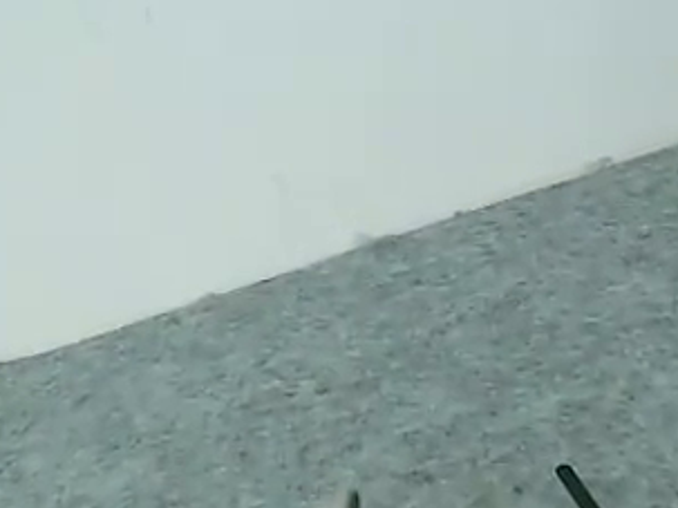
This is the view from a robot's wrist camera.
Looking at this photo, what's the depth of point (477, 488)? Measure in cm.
roughly 31.1 cm
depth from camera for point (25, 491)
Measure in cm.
roughly 38.3 cm
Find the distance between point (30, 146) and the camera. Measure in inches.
roughly 16.6 in
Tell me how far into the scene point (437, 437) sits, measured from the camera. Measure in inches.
roughly 13.3 in
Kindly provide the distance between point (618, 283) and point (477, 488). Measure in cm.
roughly 11.5 cm
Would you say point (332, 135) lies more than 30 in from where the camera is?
no
